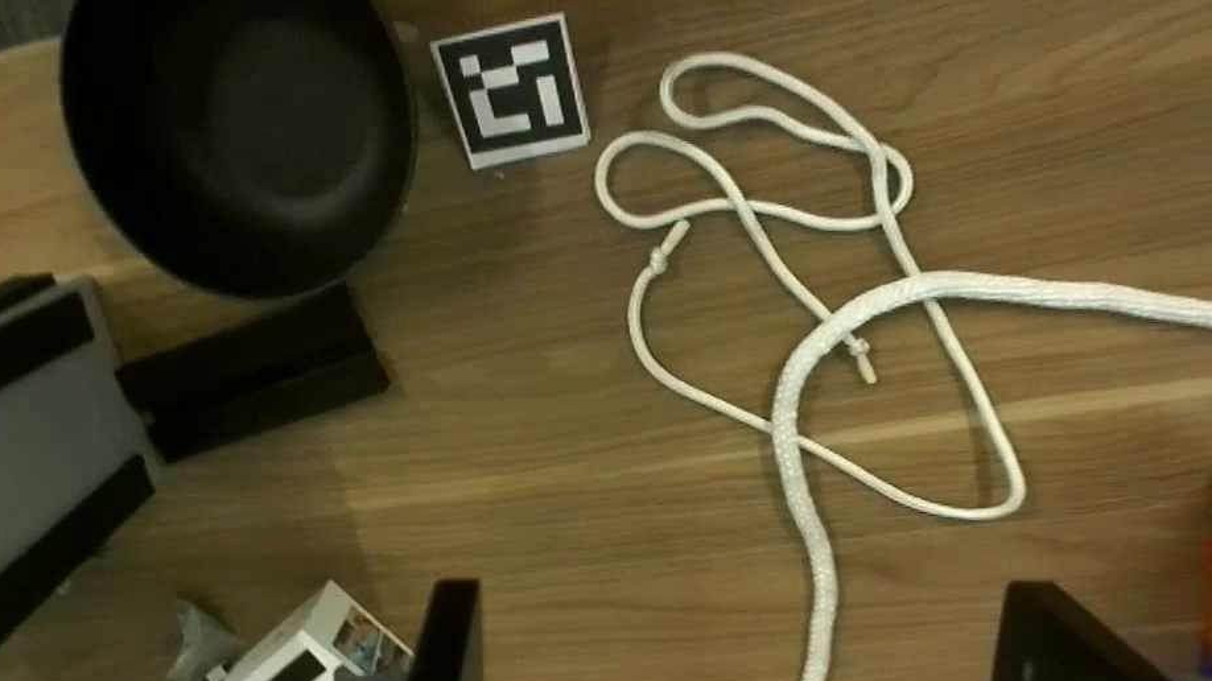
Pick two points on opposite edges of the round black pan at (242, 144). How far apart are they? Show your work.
Actual span ≈ 16.9 cm
Edge pixels: (73, 150), (416, 150)
Span in the image = 416 - 73 = 343 px
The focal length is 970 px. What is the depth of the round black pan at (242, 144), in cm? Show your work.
Depth = focal length · actual span / span in the image = 970 · 16.9 / 343 = 47.8 cm
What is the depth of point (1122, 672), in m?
0.126
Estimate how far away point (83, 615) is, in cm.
69.7
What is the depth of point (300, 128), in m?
0.523
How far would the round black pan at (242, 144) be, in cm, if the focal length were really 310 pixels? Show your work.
Depth = focal length · actual span / span in the image = 310 · 16.9 / 343 = 15.3 cm
